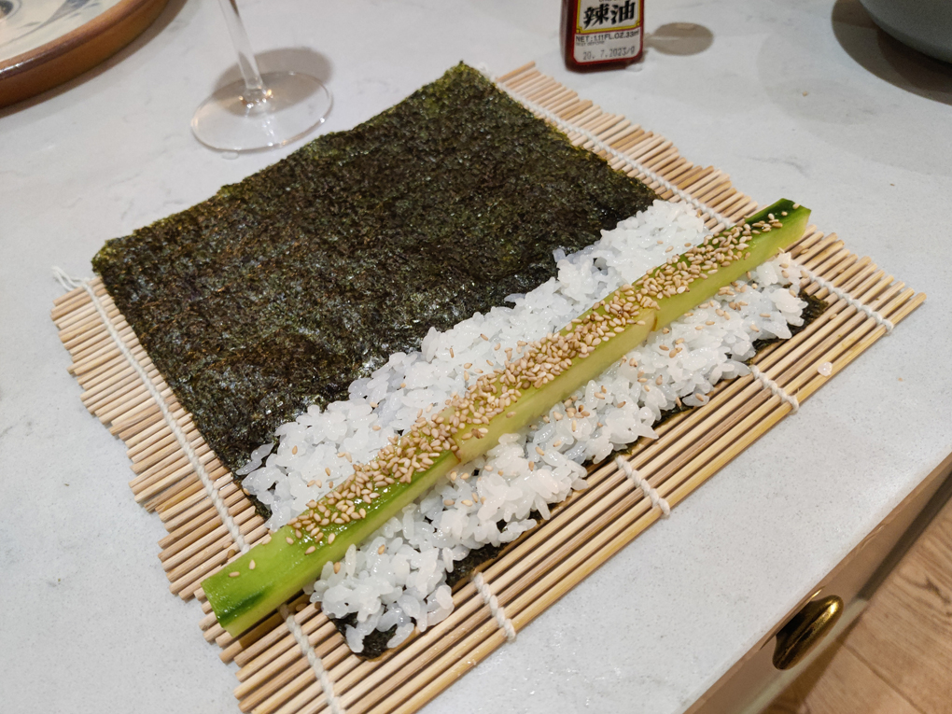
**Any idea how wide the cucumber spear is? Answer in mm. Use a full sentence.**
A gripper closing on the cucumber spear needs an opening of about 17 millimetres.

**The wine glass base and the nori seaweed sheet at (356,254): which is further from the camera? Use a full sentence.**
Of the pair the wine glass base and the nori seaweed sheet at (356,254), the one farther out is the wine glass base.

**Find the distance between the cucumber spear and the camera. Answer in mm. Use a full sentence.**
The range from the camera to the cucumber spear is 232 millimetres.

